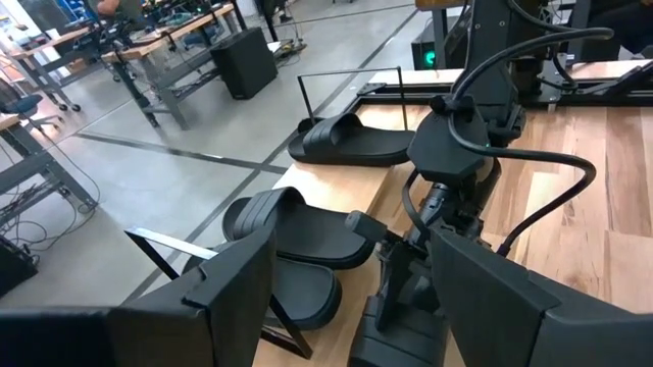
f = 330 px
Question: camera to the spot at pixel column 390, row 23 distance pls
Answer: 4334 mm.

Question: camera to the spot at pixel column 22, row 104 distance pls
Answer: 3567 mm.

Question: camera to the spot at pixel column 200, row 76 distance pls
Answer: 3789 mm.

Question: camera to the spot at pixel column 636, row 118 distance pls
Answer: 549 mm.

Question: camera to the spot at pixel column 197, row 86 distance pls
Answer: 3702 mm.

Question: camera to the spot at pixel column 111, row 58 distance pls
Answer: 3223 mm.

